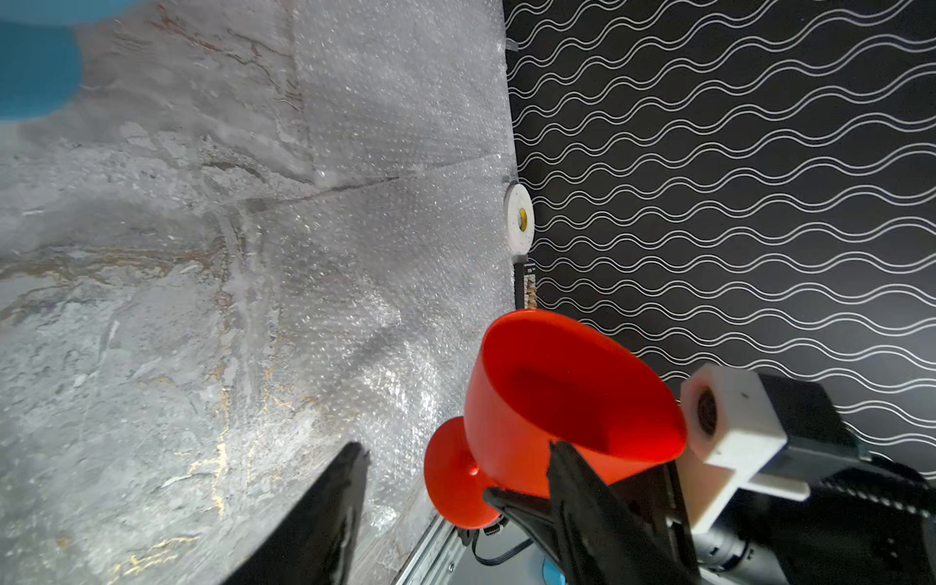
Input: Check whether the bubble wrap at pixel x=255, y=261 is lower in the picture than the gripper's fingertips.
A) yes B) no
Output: B
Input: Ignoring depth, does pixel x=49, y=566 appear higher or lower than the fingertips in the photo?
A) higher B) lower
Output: B
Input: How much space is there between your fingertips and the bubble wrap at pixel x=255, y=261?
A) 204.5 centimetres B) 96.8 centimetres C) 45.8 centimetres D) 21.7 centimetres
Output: D
